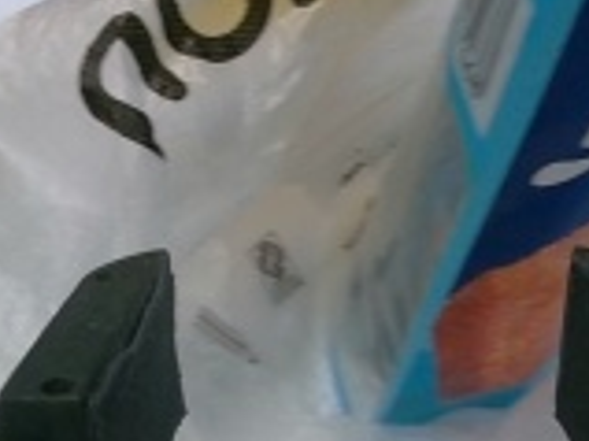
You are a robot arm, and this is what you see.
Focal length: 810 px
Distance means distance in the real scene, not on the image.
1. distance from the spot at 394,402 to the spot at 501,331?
4.2 centimetres.
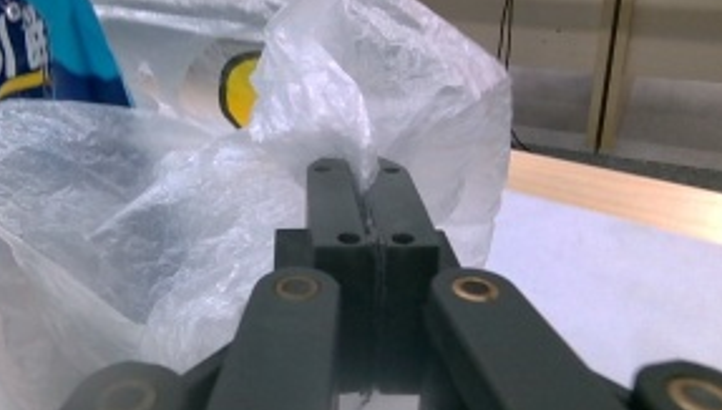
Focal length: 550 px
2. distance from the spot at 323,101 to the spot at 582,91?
157.7 centimetres.
